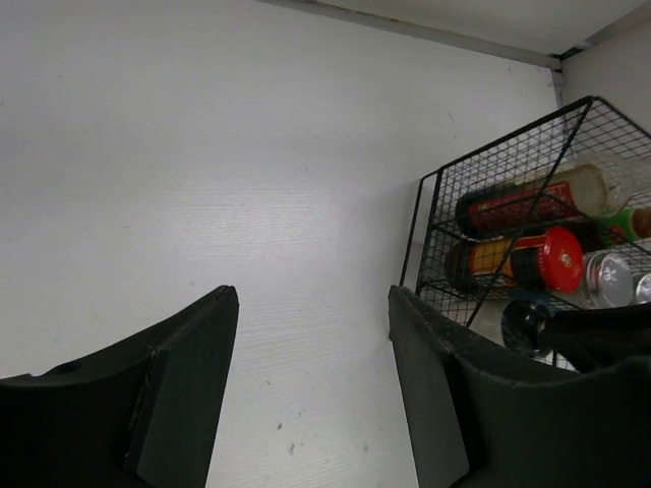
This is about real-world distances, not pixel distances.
Prompt: Pixel 299,441 to pixel 243,179, how far?
Response: 286 mm.

Prompt: Please report the distance between the lens and pixel 258,435.
Response: 401 mm.

Prompt: quick q: pixel 60,201 farther from cam than pixel 416,119? Return a boolean.
Response: False

Prompt: Estimate the distance from the camera to pixel 155,176.
Response: 393 mm.

Prompt: Quick check: how far is pixel 258,435 from pixel 110,19?
Response: 445 mm.

Prompt: What is the Euclidean distance between pixel 416,119 and pixel 155,176?
Response: 352 mm.

